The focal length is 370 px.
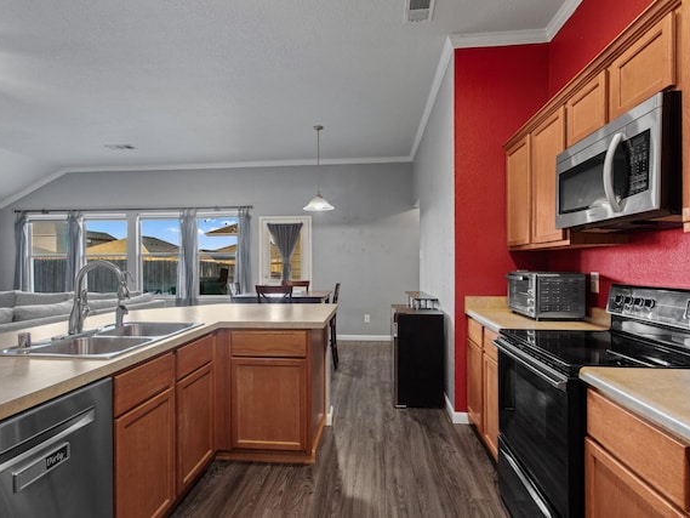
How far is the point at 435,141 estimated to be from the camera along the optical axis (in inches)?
146

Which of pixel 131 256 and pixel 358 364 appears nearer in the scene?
pixel 358 364

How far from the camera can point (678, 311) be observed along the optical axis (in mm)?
1511

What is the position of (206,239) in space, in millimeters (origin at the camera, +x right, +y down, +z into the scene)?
(-2360, -332, 6345)

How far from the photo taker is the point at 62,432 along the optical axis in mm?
1138

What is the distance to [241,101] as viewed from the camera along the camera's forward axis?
385 centimetres

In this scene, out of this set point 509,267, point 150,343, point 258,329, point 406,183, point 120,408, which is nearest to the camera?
point 120,408

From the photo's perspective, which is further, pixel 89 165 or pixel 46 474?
pixel 89 165

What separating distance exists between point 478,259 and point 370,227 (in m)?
3.24

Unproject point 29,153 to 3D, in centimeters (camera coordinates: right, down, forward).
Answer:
(-478, -160, 561)

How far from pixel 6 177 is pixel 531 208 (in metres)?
7.62

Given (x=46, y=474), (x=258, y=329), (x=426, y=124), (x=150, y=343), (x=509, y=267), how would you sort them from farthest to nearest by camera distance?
(x=426, y=124) > (x=509, y=267) > (x=258, y=329) > (x=150, y=343) > (x=46, y=474)

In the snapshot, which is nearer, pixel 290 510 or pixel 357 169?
pixel 290 510

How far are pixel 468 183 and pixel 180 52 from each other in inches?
98.3

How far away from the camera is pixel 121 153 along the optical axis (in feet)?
18.6

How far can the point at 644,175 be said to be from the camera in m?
1.35

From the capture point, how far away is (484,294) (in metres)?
2.82

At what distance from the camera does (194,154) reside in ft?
18.8

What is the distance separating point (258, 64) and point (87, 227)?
204 inches

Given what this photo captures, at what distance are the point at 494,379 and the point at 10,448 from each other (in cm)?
215

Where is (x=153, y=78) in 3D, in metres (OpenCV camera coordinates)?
(-1.74, -1.64, 3.37)

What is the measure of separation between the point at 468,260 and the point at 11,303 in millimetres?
5820

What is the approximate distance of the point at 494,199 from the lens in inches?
111
